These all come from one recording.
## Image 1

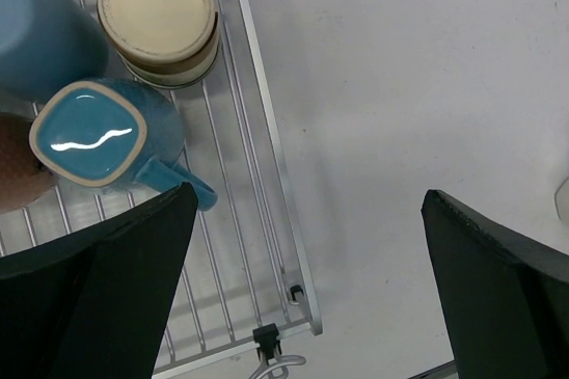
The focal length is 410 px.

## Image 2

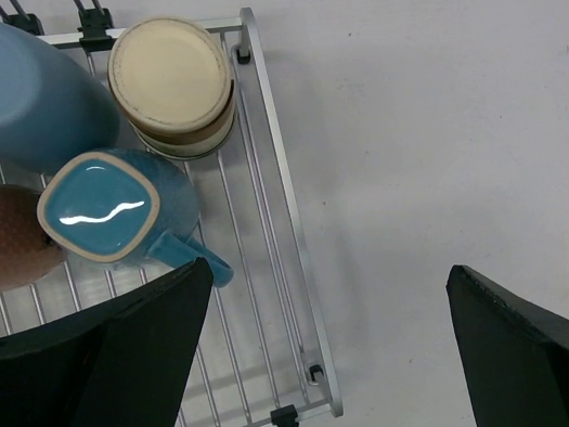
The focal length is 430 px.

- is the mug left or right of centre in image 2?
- left
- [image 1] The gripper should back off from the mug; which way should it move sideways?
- right
